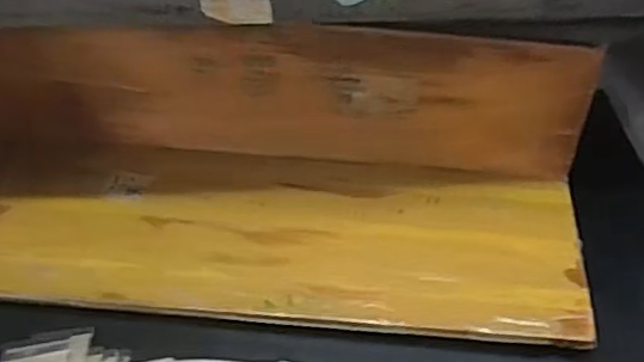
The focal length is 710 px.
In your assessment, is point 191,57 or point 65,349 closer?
point 65,349

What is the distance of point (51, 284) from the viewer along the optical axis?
1.509ft

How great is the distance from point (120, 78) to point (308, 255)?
188mm

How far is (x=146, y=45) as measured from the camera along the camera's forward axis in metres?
0.507

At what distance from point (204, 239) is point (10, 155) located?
6.64 inches

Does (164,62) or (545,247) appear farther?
(164,62)

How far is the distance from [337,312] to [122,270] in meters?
0.144

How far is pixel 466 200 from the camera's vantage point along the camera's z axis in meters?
0.503

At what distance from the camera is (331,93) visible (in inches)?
19.52

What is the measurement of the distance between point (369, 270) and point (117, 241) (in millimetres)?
169

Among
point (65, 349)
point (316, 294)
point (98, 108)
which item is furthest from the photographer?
point (98, 108)

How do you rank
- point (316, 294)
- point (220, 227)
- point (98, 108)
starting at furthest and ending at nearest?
1. point (98, 108)
2. point (220, 227)
3. point (316, 294)

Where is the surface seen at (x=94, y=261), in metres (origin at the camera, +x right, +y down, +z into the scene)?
(-0.145, 0.052, 0.473)

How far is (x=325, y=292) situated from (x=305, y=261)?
0.030 m

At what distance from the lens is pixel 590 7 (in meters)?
0.386

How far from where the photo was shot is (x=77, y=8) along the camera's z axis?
38.1cm

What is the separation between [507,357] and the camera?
1.334 ft

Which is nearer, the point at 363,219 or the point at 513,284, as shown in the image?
the point at 513,284

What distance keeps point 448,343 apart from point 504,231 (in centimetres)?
10.8

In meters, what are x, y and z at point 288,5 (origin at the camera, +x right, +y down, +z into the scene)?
(-0.017, -0.093, 0.383)

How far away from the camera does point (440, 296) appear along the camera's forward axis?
1.421ft

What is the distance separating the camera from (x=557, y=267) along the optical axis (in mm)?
452

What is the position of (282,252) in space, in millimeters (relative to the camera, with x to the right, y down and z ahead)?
(-25, 47, 468)
